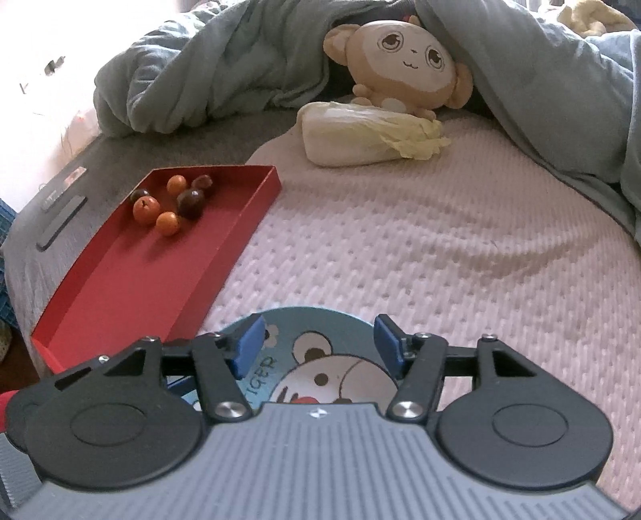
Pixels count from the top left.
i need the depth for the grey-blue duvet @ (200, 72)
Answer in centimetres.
44.5 centimetres
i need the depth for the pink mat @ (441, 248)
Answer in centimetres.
27.4 centimetres
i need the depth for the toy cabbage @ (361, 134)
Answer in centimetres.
33.9 centimetres
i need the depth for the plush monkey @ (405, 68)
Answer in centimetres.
34.9 centimetres
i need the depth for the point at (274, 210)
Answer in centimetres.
34.6 centimetres
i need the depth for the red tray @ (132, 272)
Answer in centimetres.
32.2 centimetres
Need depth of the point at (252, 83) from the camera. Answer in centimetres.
50.8 centimetres
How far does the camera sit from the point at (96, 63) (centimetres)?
112.1 centimetres
